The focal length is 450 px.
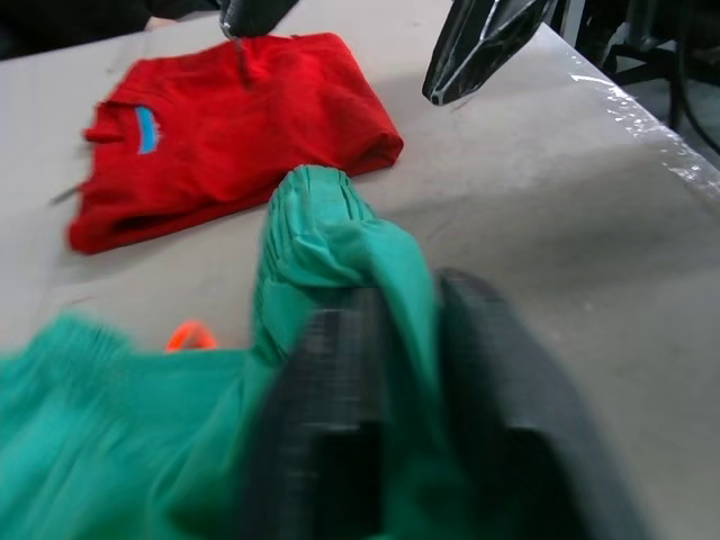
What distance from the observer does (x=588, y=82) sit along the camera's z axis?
32.1cm

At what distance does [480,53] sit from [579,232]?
5.88 inches

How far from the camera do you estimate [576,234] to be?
0.226 meters

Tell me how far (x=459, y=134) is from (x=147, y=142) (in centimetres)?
21.5

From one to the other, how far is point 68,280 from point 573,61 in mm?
390

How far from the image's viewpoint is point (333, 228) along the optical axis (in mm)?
105

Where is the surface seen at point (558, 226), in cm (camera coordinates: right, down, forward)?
(10.3, -2.2, 23.1)

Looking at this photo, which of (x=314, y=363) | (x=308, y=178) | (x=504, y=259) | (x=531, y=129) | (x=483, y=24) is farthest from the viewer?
(x=531, y=129)

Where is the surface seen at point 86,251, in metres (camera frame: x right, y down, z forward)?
(-0.168, -0.011, 0.268)

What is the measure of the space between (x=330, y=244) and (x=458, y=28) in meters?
0.059

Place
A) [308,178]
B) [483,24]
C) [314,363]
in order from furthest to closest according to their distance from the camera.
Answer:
[308,178] > [483,24] > [314,363]

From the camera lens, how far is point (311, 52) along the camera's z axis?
13.95 inches

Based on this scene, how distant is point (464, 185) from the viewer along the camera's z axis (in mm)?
267

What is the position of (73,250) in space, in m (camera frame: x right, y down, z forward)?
(-0.180, -0.012, 0.276)

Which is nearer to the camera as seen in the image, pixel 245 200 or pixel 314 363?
pixel 314 363

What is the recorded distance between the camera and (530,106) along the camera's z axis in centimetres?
31.3

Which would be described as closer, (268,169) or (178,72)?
(268,169)

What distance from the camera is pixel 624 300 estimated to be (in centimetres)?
19.4

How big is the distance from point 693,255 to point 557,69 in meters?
0.201

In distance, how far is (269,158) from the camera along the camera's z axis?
0.268m

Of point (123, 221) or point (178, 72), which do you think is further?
point (178, 72)

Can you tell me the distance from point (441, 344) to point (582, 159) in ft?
0.779

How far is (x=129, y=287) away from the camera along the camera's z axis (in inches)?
9.81
